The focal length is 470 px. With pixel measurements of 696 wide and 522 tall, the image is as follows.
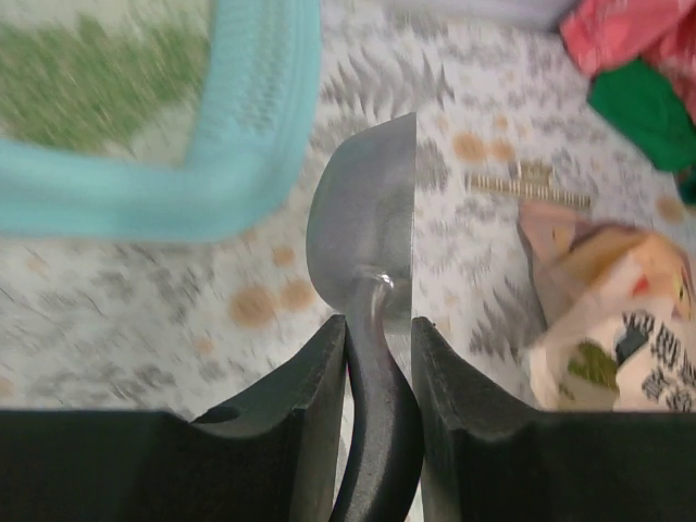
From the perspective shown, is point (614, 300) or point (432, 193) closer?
point (614, 300)

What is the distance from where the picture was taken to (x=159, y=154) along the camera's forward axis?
1.458ft

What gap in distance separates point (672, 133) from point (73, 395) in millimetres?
699

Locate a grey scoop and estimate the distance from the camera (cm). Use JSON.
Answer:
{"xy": [363, 233], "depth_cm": 14.7}

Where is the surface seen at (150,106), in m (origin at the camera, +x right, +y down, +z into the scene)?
(-0.184, -0.145, 0.455)

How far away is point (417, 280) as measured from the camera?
0.452 meters

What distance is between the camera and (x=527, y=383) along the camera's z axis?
0.438 m

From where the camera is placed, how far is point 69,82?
44.9cm

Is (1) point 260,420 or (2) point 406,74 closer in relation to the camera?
(1) point 260,420

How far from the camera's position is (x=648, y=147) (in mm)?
544

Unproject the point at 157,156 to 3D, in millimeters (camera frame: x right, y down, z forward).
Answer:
(-174, -96, 444)

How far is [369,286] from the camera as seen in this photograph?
0.143 meters

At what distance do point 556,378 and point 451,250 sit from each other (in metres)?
0.160

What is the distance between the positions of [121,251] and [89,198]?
0.384ft

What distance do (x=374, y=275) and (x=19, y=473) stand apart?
0.385 feet

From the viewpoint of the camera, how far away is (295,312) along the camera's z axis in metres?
0.424

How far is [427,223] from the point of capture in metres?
0.473
